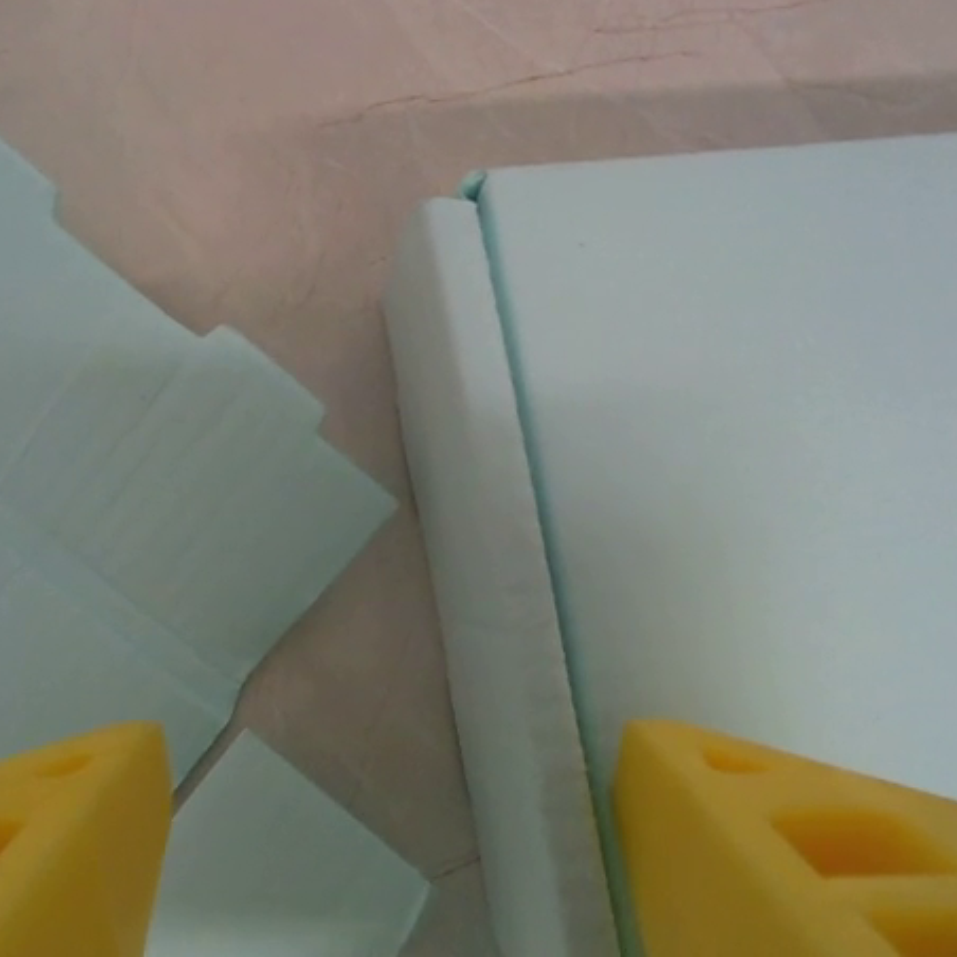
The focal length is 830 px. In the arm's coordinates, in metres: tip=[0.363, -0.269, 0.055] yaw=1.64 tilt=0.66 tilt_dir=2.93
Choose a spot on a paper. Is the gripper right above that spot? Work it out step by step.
Paper: pixel (274, 873)
Spot straight below the gripper: (342, 721)
Gap right in the image ≈ -0.010 m
Gap up in the image ≈ -0.021 m
Image right, in the arm's axes = (cos(yaw), sin(yaw)) = (cos(1.64), sin(1.64)) = (-0.069, 0.998)
Image up, in the arm's axes = (-sin(yaw), cos(yaw)) = (-0.998, -0.069)
Move = gap right × image right + gap up × image up = -0.010 × (-0.069, 0.998) + (-0.021) × (-0.998, -0.069) = (0.022, -0.009) m
Target = tip + move = (0.363, -0.269) + (0.022, -0.009) = (0.385, -0.278) m
Distance to move = √(0.022² + (-0.009)²) = 0.024 m
Lined up (within 0.02 m)? 0.024 ≥ 0.02, so no
